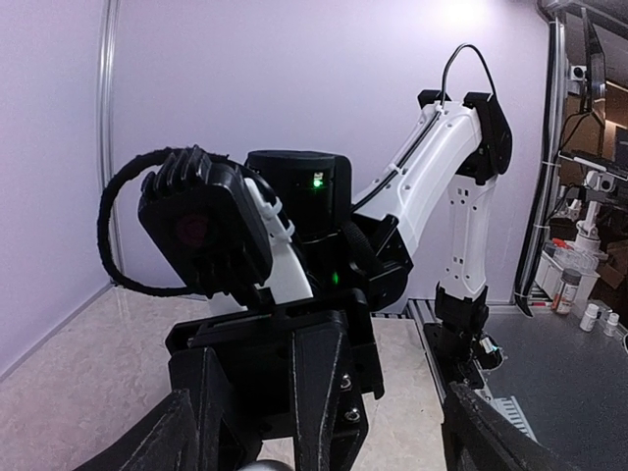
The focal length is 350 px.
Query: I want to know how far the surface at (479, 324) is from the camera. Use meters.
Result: 0.507
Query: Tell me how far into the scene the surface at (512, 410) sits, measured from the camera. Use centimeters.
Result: 42.9
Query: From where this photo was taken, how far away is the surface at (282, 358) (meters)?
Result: 0.137
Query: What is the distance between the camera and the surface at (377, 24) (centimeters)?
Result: 59.9
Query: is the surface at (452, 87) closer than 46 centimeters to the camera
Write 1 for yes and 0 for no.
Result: 0
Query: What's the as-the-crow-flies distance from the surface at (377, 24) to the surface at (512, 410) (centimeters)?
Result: 73.8
